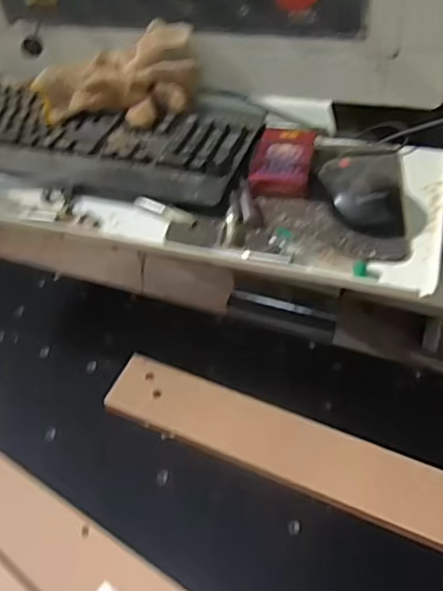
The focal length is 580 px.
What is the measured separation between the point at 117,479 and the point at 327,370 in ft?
0.88

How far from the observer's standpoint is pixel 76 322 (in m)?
0.76

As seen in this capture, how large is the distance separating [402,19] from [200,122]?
227mm

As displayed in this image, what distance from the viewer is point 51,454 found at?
0.65 meters

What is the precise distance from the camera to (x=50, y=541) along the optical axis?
1.842ft

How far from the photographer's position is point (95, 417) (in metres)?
0.68

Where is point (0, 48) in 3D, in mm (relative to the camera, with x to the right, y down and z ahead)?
(-286, -319, 708)

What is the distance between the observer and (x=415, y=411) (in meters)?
0.67

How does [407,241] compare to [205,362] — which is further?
[205,362]

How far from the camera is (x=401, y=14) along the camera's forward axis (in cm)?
55.9

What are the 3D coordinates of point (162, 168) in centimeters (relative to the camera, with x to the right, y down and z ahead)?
(-6.0, -12.9, 57.3)

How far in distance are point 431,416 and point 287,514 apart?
199 mm

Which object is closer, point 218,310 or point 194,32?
point 194,32

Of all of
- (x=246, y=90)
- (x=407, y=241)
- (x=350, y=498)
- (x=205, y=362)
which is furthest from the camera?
(x=205, y=362)

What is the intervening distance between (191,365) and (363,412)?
206 mm

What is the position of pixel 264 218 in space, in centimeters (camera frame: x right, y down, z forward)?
(4.0, -7.3, 54.7)

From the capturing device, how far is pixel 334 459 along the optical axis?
61.5cm

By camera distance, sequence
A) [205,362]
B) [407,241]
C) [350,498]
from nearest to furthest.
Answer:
[407,241]
[350,498]
[205,362]

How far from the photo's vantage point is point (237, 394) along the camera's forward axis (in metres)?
0.67

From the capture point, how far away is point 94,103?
63.8 cm

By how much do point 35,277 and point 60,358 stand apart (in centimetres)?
15.4

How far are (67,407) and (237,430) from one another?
0.20 meters
